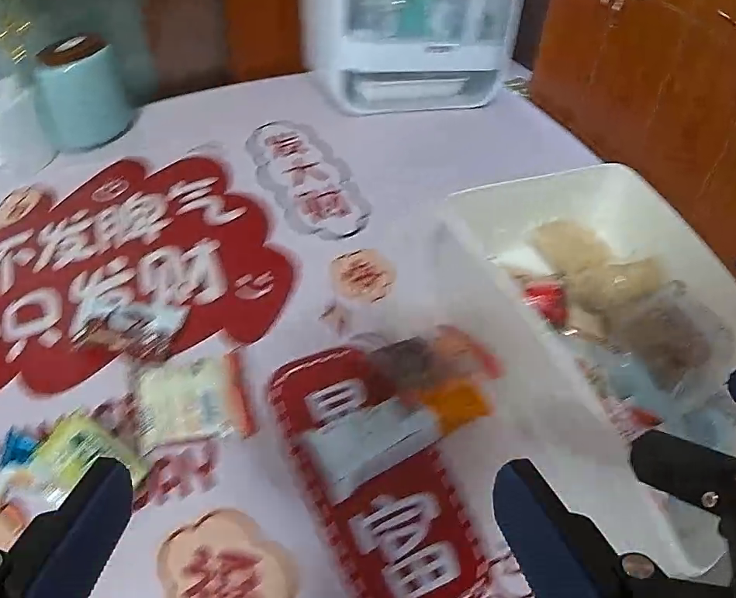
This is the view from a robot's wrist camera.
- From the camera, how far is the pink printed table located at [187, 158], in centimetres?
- Roughly 49.4 centimetres.
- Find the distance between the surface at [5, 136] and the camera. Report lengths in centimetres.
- Roughly 42.6 centimetres.
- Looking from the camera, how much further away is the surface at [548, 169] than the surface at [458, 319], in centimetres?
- Roughly 17.3 centimetres.
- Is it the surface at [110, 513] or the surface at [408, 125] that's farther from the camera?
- The surface at [408, 125].
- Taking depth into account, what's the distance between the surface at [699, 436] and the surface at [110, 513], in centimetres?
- Roughly 38.7 centimetres.
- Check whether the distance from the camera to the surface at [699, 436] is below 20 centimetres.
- No.
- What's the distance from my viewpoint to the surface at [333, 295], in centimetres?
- Roughly 38.9 centimetres.
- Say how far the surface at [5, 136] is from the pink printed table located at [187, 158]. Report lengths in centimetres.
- Roughly 23.9 centimetres.
